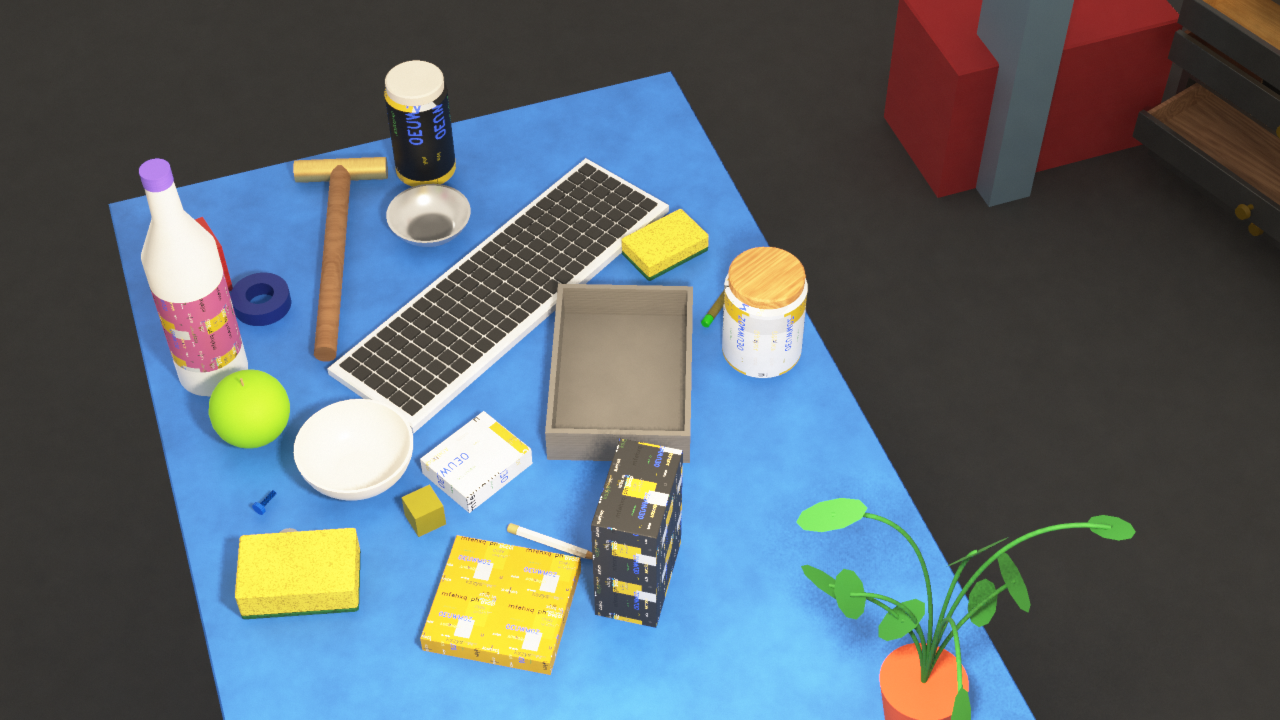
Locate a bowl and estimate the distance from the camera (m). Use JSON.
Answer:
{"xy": [354, 449], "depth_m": 1.851}

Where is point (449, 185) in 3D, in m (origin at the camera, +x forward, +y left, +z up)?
(2.119, 0.231, 0.211)

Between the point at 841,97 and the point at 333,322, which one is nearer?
the point at 333,322

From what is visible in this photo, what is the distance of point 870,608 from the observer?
1.724 m

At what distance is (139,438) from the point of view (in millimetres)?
2878

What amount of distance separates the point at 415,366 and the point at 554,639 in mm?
386

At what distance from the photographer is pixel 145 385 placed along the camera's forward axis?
2.952 metres

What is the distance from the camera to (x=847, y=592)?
1.471 metres

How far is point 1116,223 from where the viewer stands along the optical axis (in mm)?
3190

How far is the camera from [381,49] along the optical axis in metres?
3.524

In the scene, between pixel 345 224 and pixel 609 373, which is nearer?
pixel 609 373

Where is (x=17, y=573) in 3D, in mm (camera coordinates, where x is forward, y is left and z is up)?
(2706, 962, -330)

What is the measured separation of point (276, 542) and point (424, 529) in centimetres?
14.9

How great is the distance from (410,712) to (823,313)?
155.4 cm

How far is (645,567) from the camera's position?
5.363ft

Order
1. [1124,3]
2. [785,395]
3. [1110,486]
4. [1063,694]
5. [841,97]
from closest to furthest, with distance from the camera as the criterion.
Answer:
1. [785,395]
2. [1063,694]
3. [1110,486]
4. [1124,3]
5. [841,97]

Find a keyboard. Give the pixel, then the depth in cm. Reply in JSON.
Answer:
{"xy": [496, 293], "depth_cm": 197.9}

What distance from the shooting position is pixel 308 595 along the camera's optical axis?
169.6 cm

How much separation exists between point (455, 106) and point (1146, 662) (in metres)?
1.669
